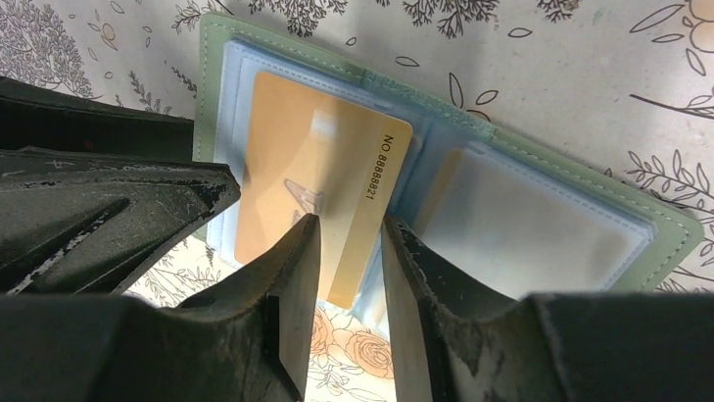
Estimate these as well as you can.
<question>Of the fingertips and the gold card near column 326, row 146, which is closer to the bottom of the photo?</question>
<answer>The fingertips</answer>
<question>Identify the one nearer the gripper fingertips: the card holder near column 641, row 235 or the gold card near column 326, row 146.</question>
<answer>The gold card</answer>
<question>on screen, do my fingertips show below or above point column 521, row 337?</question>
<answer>Above</answer>
